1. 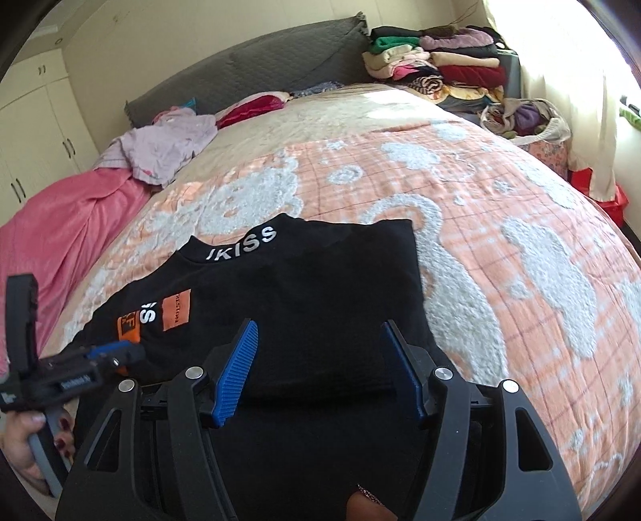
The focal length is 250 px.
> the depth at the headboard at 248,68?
1.381 metres
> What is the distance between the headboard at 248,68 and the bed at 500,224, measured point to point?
1.985 metres
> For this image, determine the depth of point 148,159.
0.674 metres
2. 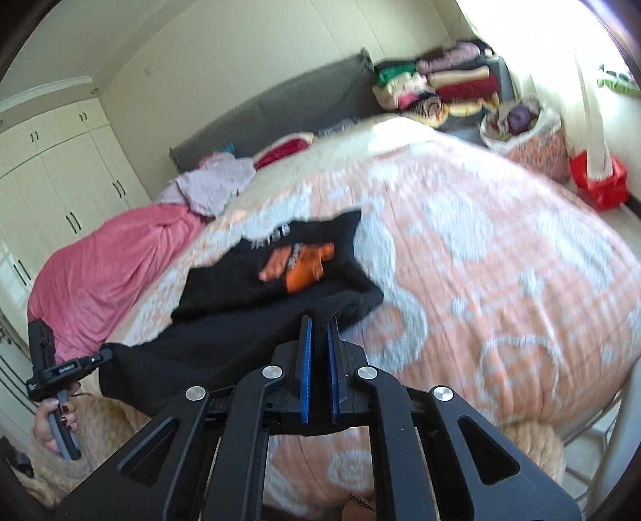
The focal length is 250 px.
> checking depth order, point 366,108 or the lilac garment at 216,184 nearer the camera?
The lilac garment at 216,184
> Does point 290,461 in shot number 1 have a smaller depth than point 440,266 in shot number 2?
Yes
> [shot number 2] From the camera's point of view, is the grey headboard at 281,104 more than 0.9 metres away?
Yes
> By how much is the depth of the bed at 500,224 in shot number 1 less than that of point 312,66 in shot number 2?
1.521 metres
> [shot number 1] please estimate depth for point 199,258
0.282 metres
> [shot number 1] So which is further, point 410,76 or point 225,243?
Point 410,76
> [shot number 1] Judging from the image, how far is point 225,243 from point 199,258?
0.047 metres
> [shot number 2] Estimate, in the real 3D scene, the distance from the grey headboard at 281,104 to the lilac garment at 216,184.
1.194 metres
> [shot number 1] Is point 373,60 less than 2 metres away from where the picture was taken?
Yes
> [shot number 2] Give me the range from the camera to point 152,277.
0.751 metres
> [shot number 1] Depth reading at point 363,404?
0.136 metres
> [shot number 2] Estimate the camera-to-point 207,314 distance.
0.372 metres
